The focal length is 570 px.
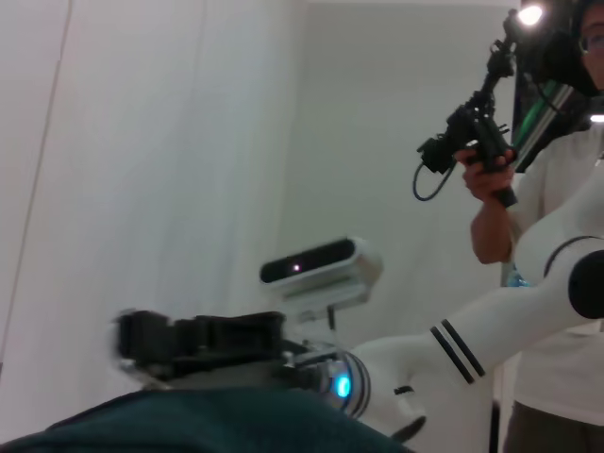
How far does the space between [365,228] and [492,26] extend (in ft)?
2.567

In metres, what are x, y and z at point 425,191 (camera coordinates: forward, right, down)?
(1.809, 0.405, -0.120)

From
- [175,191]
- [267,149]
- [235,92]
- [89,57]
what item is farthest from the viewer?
[267,149]

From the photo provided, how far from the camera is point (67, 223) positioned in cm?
74.5

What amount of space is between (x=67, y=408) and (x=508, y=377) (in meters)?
1.332

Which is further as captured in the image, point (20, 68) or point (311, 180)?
point (311, 180)

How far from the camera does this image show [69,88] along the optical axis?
720mm

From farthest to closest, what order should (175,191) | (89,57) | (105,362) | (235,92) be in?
(235,92) > (175,191) > (105,362) > (89,57)

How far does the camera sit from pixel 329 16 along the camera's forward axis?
1.937 metres

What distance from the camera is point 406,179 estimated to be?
5.999 ft

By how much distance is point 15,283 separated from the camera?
0.664 metres

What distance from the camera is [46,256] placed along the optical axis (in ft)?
2.334

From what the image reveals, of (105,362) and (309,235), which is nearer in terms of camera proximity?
(105,362)

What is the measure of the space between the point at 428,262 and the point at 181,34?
1079 mm

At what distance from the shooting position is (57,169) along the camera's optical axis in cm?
71.3

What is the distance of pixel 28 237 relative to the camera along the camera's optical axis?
676 millimetres

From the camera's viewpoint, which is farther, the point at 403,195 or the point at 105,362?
the point at 403,195

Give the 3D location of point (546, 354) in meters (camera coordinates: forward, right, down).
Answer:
(1.072, 0.463, 0.232)

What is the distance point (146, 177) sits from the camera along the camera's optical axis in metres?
0.939

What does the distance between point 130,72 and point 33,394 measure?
0.467 m

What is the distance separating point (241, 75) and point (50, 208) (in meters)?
0.729

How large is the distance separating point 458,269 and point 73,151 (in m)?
1.314

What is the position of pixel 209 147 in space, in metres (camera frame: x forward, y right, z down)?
(1.182, -0.179, -0.168)
